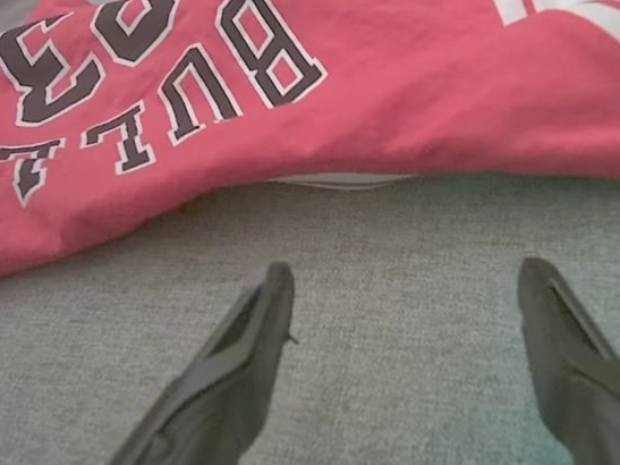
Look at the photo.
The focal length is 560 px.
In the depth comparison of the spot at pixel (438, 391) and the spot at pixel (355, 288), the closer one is the spot at pixel (438, 391).
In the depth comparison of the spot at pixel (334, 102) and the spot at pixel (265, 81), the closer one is the spot at pixel (334, 102).
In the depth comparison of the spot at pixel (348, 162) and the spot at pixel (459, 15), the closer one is the spot at pixel (348, 162).
